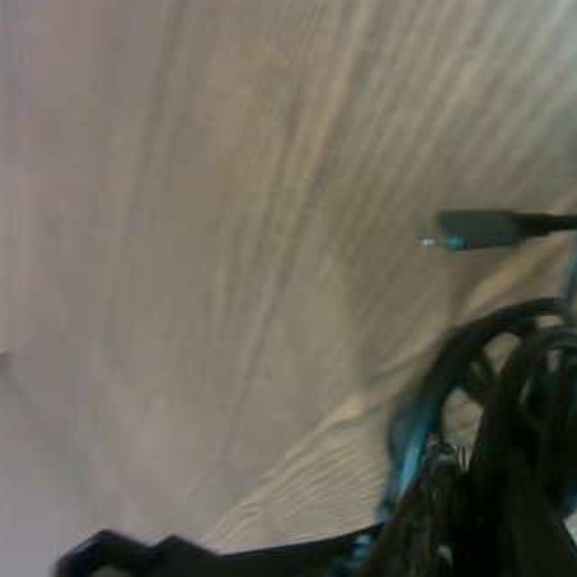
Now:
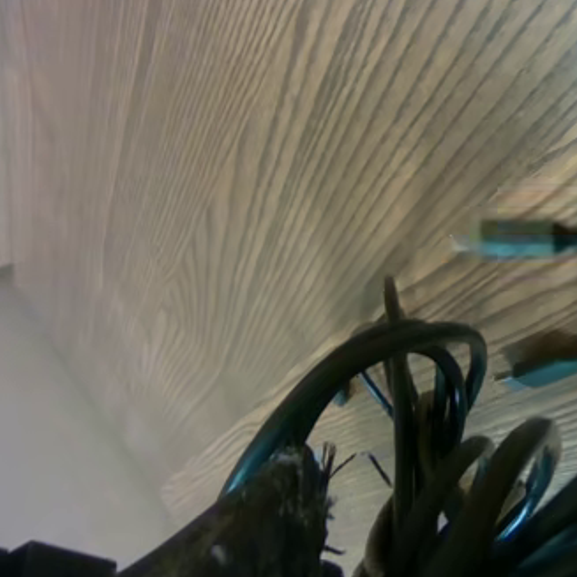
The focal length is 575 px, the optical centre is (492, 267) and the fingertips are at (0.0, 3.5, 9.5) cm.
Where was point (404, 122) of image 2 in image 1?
[392, 208]
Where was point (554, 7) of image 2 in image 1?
[525, 104]
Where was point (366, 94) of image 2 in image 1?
[355, 183]
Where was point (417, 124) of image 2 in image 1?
[404, 209]
